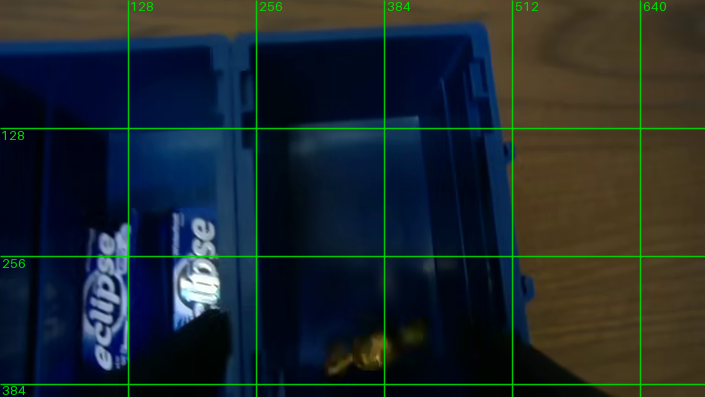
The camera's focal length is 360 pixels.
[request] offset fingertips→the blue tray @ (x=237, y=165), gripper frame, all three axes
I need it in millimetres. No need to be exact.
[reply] left by 42 millimeters, then up by 24 millimeters, then forward by 47 millimeters
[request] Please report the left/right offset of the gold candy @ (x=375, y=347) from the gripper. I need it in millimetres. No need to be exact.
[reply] right by 11 millimeters
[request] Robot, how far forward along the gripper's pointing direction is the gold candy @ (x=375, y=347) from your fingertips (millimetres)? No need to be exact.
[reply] approx. 54 millimeters
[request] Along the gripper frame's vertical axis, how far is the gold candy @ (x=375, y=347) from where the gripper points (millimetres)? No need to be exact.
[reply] down by 80 millimeters
